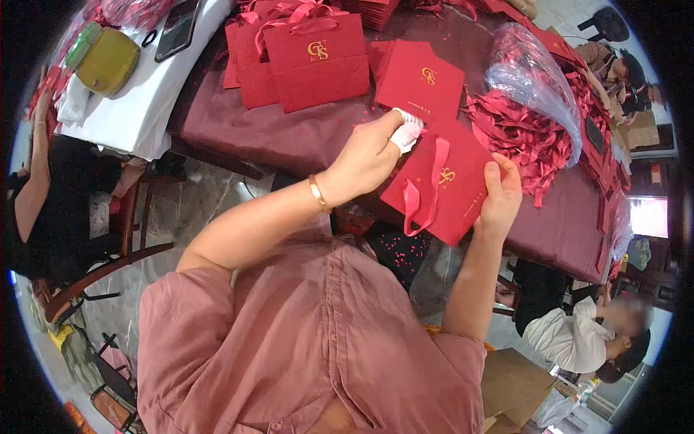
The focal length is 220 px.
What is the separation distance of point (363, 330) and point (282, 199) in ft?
0.67

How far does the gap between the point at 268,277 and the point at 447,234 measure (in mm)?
261

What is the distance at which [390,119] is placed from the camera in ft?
0.75

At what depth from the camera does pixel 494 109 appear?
1.085 ft

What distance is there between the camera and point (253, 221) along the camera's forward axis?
0.24 meters

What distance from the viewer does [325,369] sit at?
195 millimetres

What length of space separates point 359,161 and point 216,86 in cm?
28.5

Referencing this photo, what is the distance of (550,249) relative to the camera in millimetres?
378

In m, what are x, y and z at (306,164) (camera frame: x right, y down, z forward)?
(-0.058, -0.075, 0.311)

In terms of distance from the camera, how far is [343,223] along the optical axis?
61.2 cm

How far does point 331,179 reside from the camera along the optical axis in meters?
0.24

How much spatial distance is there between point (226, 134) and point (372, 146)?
0.23 meters

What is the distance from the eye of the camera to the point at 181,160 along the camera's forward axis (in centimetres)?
93.3

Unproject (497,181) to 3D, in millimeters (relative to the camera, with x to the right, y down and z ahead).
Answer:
(198, -45, 240)

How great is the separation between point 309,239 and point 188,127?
12.93 inches

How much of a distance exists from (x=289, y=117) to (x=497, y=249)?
35.2 cm

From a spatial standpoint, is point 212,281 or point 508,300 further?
point 508,300

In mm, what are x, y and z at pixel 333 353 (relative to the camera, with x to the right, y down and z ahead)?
(-15, 158, 220)

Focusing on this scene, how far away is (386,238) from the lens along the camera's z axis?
0.55 metres
